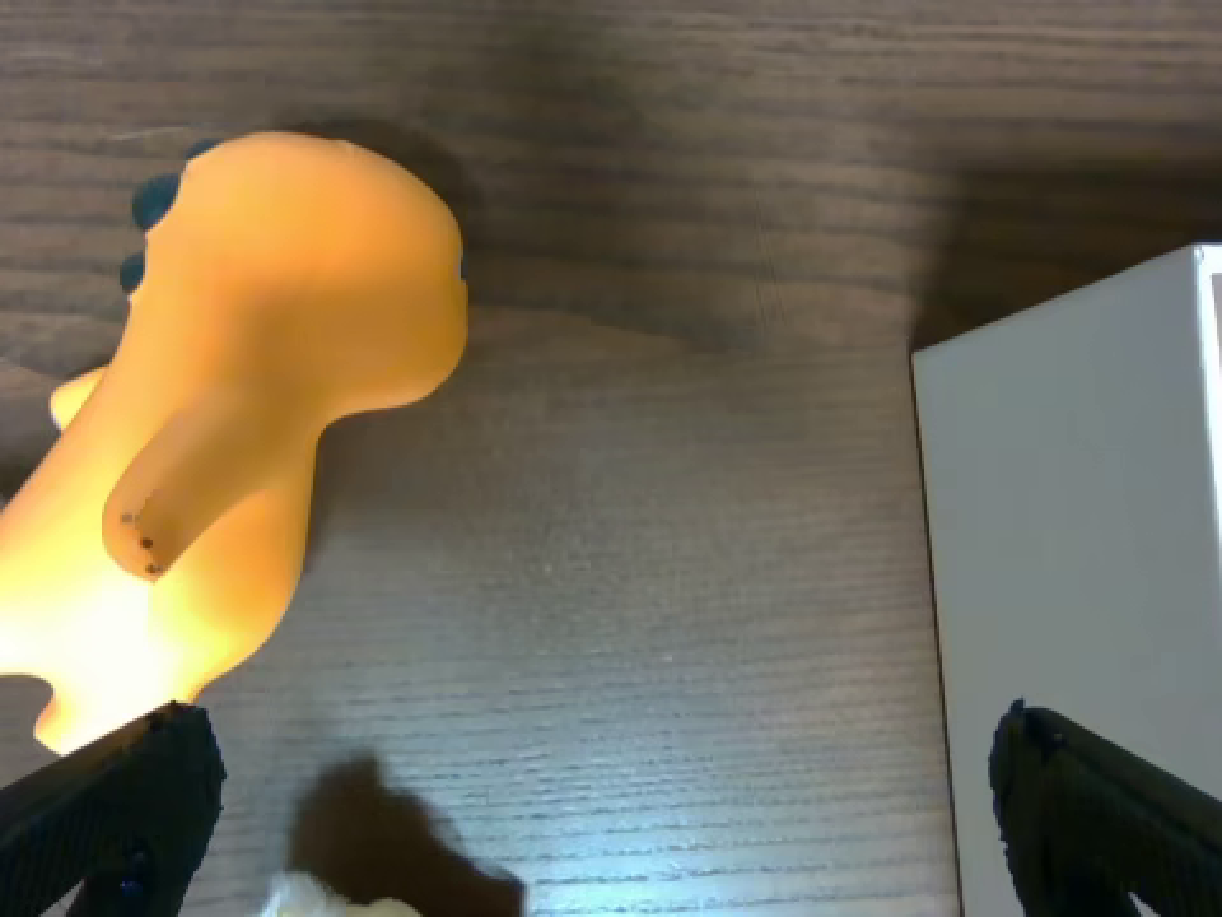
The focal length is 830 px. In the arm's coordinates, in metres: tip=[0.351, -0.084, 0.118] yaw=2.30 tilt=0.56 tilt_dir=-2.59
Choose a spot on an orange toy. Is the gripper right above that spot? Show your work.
Orange toy: at (113, 594)
Where the gripper would land: (540, 628)
Error right in the picture ≈ -0.083 m
Error up in the picture ≈ 0.012 m
Picture right, in the arm's axes = (cos(yaw), sin(yaw)) = (cos(2.30), sin(2.30)) = (-0.666, 0.746)
Picture up, in the arm's axes = (-sin(yaw), cos(yaw)) = (-0.746, -0.666)
Move = error right · picture right + error up · picture up = -0.083 · (-0.666, 0.746) + 0.012 · (-0.746, -0.666) = (0.046, -0.070) m
Target = tip + move = (0.351, -0.084) + (0.046, -0.070) = (0.397, -0.154) m
Distance to move = √(0.046² + (-0.070)²) = 0.084 m
Lined up (within 0.02 m)? 0.084 ≥ 0.02, so no
